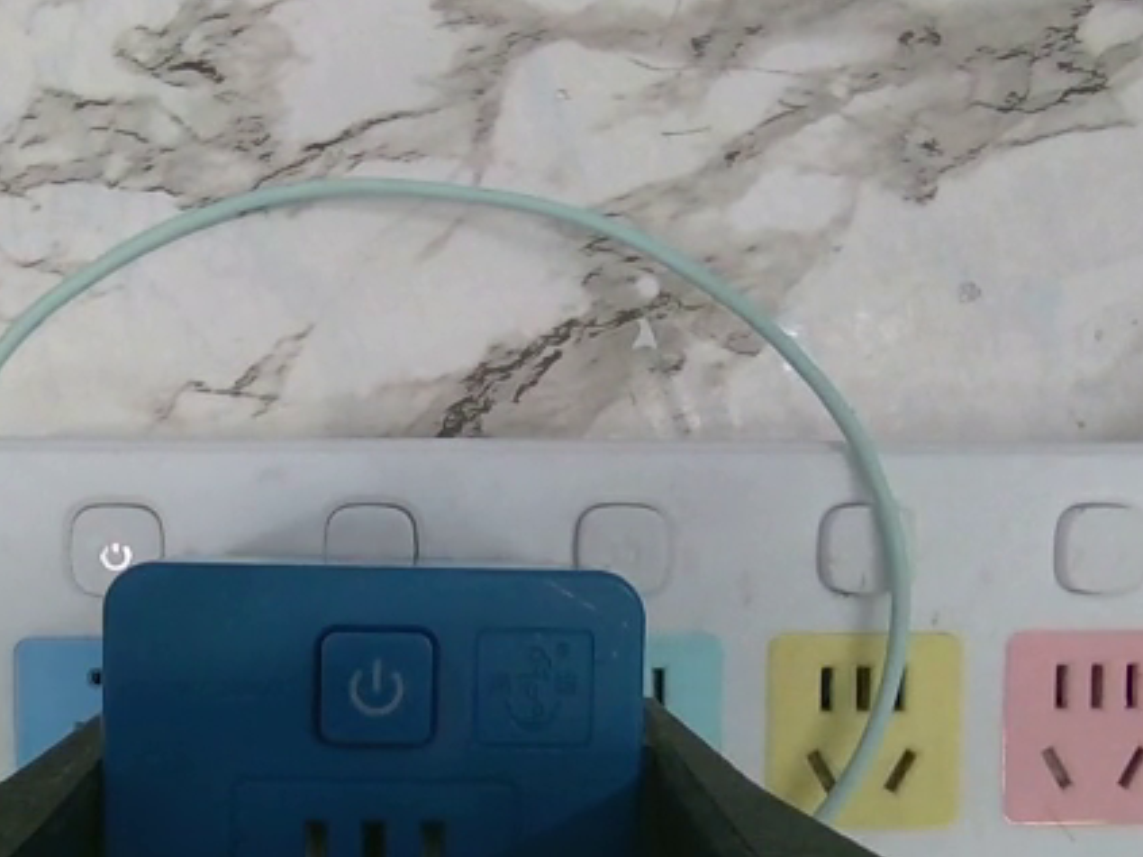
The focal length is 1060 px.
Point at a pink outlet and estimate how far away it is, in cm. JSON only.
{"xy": [1098, 698], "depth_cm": 18.3}
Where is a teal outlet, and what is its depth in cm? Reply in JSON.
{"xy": [684, 663], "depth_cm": 17.9}
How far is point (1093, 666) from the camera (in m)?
0.183
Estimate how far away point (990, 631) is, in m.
0.181
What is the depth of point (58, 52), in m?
0.199
